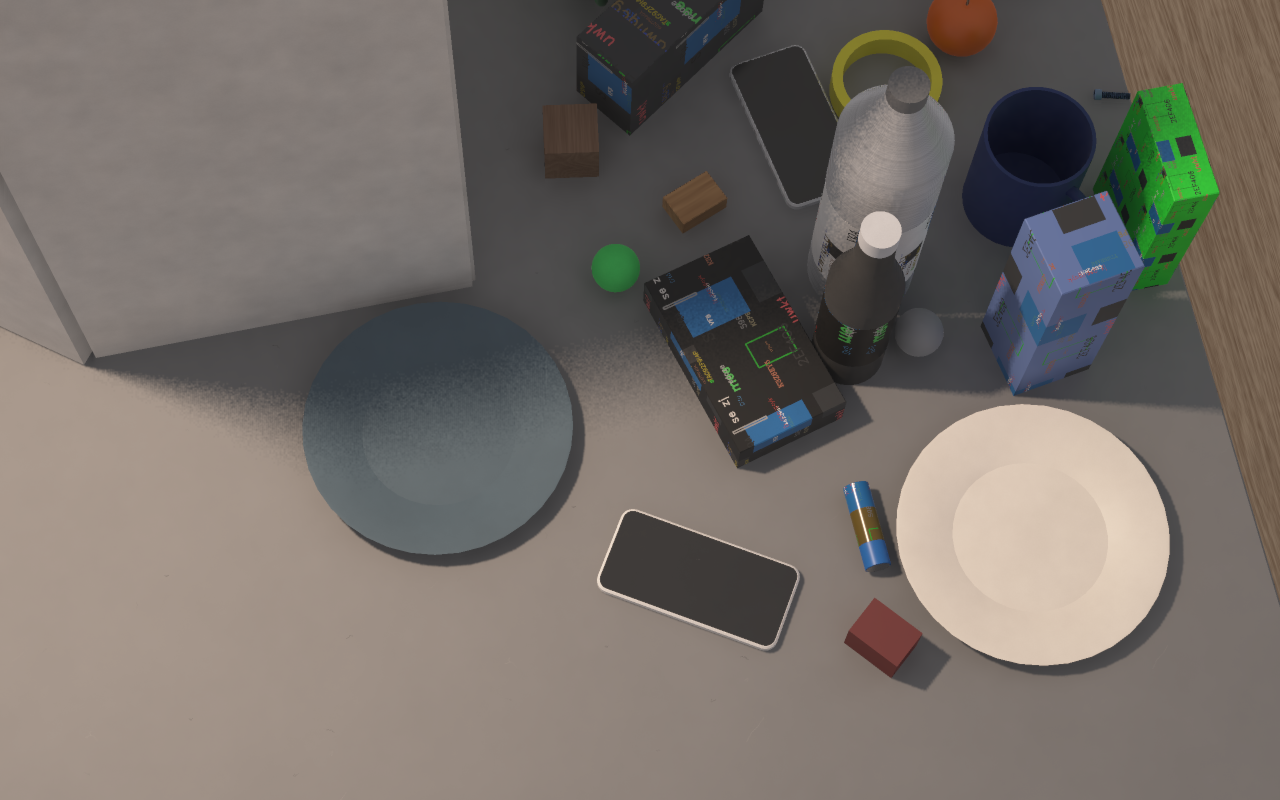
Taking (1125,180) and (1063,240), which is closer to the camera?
(1063,240)

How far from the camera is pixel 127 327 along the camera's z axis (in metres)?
1.84

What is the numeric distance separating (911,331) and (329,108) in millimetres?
534

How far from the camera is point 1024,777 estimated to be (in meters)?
1.77

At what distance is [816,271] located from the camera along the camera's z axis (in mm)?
1884

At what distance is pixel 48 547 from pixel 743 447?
1.815 ft

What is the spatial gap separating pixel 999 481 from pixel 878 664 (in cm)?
18.5

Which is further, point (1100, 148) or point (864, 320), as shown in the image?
point (1100, 148)

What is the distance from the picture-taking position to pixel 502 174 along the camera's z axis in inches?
76.58

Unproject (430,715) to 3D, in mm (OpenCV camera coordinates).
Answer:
(-161, 243, 1775)

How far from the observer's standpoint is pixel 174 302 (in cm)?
181.2

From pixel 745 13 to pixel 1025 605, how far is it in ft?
1.84

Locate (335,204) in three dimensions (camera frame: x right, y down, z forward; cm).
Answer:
(-22.7, -14.6, 171.8)

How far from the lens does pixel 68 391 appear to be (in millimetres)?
1865

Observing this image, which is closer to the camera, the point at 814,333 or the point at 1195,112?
the point at 814,333

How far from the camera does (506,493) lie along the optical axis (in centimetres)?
183.2

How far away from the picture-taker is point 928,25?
197.3 cm
